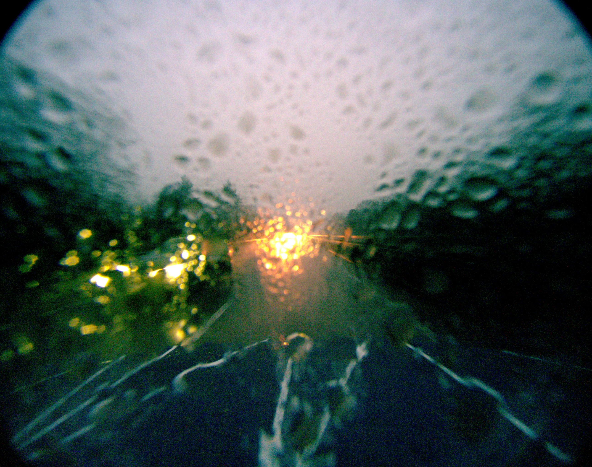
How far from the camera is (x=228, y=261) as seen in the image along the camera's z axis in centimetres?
848

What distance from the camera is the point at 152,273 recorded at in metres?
5.08

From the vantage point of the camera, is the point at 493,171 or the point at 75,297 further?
the point at 493,171

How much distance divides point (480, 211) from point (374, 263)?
35670mm

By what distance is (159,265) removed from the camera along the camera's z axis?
203 inches

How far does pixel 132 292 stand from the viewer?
498cm

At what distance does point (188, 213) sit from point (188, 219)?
127 cm

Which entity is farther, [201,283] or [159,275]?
[201,283]

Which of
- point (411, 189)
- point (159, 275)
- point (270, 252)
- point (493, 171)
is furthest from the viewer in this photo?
point (411, 189)

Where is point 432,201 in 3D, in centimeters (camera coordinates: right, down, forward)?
(3087, -782, 4749)

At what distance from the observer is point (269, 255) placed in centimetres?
1665

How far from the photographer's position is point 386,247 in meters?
8.68

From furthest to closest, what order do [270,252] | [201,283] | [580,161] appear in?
[580,161] > [270,252] > [201,283]

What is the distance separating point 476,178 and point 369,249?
43.3m

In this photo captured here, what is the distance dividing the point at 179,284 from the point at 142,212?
5207cm

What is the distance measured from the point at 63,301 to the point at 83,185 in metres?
33.4

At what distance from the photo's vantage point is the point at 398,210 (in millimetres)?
50878

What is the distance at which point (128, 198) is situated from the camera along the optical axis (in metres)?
36.2

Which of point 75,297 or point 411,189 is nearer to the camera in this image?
point 75,297

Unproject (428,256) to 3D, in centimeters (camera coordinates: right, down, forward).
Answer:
(438, 68, 694)

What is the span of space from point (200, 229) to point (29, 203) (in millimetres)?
16929

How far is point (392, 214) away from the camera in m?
62.9

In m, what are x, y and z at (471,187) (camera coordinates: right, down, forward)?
(41.77, -11.63, 49.80)
